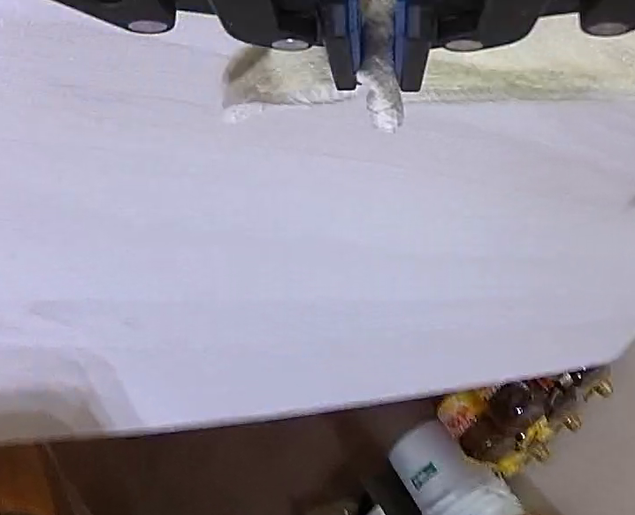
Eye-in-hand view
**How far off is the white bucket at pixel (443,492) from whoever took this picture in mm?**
1951 mm

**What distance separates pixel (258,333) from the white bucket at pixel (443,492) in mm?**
1854 mm

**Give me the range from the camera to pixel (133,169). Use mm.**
197 mm

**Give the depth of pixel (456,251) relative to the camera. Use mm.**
315 mm

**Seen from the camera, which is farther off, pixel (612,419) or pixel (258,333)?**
pixel (612,419)

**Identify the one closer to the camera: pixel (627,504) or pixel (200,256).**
pixel (200,256)

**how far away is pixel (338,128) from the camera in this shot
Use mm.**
225 mm

